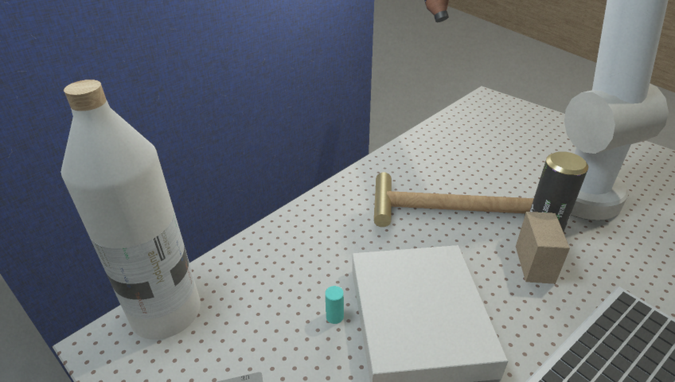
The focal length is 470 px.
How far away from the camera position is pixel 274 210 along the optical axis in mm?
1312

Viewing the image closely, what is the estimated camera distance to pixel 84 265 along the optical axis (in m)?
0.951

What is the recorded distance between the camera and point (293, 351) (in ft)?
1.817

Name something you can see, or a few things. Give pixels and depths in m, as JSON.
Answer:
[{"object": "hammer", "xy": [438, 201], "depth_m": 0.741}, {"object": "cylinder", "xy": [334, 304], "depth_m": 0.560}, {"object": "box", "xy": [541, 247], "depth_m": 0.593}]

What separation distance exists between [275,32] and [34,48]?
48.4cm

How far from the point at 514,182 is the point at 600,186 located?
135 millimetres

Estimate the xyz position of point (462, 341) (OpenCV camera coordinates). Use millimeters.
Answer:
(140, 167, 521)

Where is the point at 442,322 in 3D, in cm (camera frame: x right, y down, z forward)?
(12.2, 15.2, 54.0)

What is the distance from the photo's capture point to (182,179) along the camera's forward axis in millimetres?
1037

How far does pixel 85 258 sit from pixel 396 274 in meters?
0.680

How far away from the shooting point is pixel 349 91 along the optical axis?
1327 millimetres

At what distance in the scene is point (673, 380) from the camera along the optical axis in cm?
50.1

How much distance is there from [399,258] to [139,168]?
1.123ft

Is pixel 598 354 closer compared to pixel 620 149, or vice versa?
pixel 598 354

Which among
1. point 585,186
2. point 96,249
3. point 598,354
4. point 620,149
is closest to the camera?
point 96,249

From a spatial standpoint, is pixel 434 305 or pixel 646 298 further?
pixel 646 298

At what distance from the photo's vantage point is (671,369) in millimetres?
512

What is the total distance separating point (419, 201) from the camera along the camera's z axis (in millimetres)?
743
